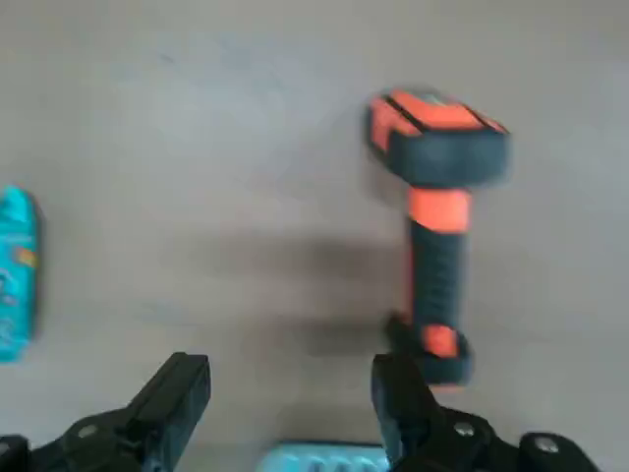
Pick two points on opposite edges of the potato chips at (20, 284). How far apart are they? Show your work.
Physical size ≈ 13.0 cm
Endpoints: (20, 189), (20, 357)
Apparent size = 357 - 189 = 168 px
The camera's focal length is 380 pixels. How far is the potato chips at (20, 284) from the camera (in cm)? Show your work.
Depth = focal length * physical size / apparent size = 380 * 13.0 / 168 = 29.4 cm
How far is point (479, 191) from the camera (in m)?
0.29
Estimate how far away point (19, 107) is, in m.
0.27
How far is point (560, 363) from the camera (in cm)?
31.5
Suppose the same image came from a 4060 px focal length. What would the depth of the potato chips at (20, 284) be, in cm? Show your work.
Depth = focal length * physical size / apparent size = 4060 * 13.0 / 168 = 314.2 cm
